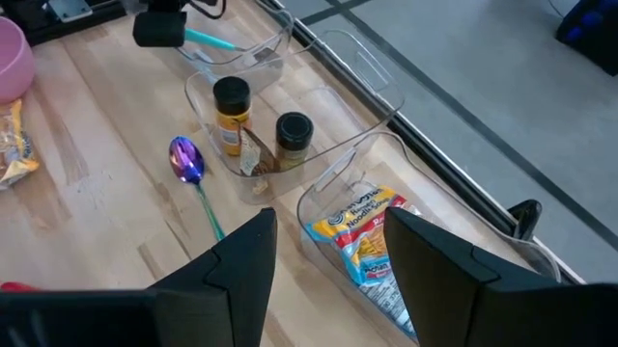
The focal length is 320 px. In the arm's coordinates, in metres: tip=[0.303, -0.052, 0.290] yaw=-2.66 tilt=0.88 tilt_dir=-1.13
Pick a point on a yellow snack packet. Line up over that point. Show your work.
Yellow snack packet: at (372, 236)
Going straight down, the gripper lands at: (301, 313)
Gap right in the picture: about 0.077 m
Gap up in the picture: about 0.076 m
Picture right, in the arm's axes = (cos(yaw), sin(yaw)) = (cos(-2.66), sin(-2.66)) = (-0.886, -0.463)
Picture up, in the arm's axes = (-sin(yaw), cos(yaw)) = (0.463, -0.886)
Move = gap right * picture right + gap up * picture up = 0.077 * (-0.886, -0.463) + 0.076 * (0.463, -0.886) = (-0.033, -0.103) m
Goal = tip + move = (0.303, -0.052) + (-0.033, -0.103) = (0.270, -0.155) m
Length of the move = sqrt((-0.033)^2 + (-0.103)^2) = 0.108 m
Lined up to begin with (within 0.02 m)? 0.108 >= 0.02, so no
